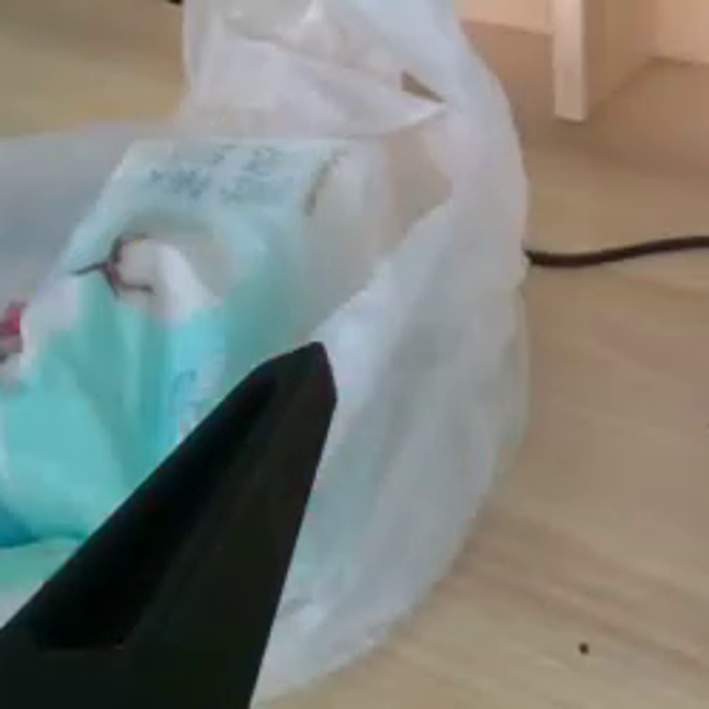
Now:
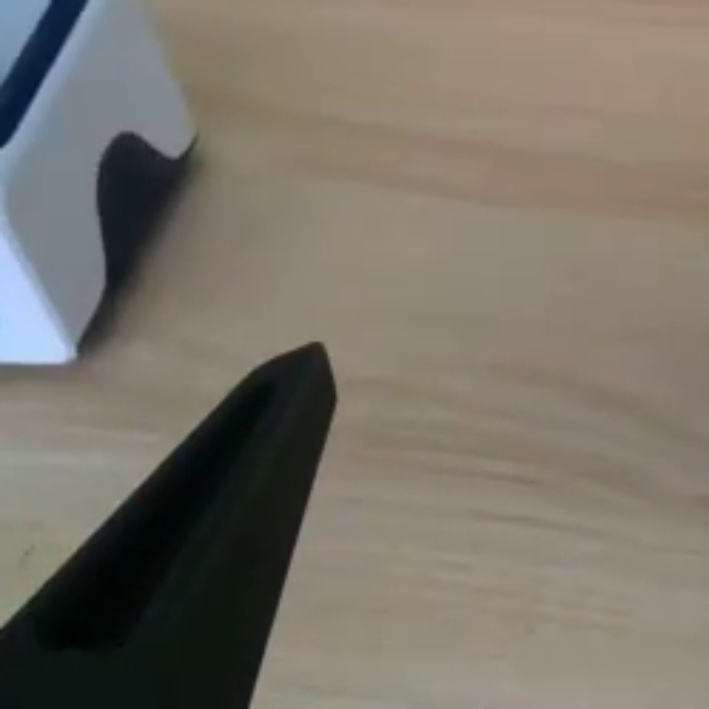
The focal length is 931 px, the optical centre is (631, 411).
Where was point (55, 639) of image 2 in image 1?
on the gripper
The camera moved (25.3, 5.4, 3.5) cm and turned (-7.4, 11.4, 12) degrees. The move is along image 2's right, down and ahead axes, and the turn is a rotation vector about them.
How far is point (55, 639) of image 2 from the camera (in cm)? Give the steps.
Same point in image 1: it moves with the camera, so can't triangulate
Depth ≈ 7.5 cm
